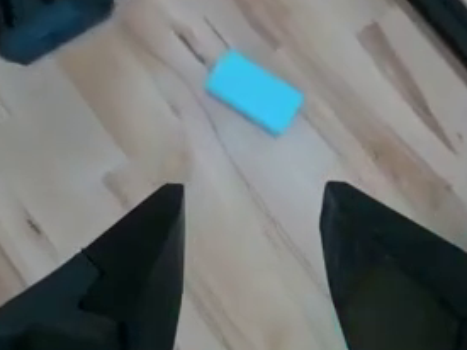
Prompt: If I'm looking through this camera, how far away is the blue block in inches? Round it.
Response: 14 inches

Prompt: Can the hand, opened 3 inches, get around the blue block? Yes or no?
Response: Yes

